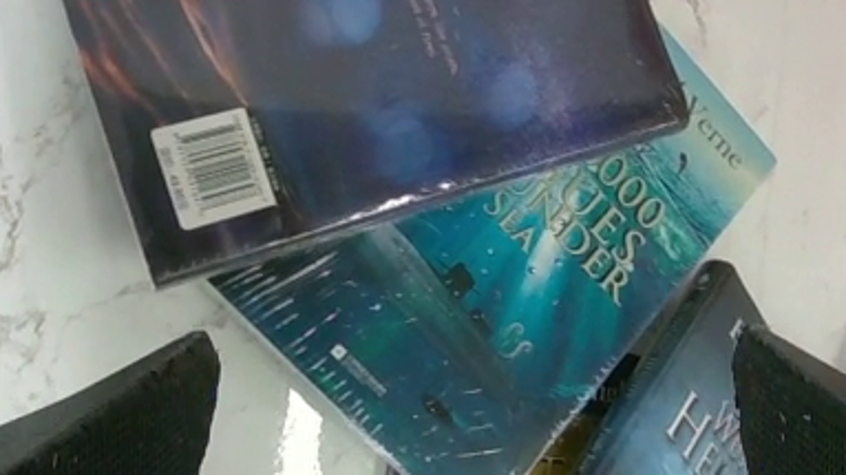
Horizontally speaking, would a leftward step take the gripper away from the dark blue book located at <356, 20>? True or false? false
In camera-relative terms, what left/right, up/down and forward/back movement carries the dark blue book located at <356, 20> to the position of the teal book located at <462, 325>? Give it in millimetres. 38 mm to the right, then 111 mm down, then 20 mm forward
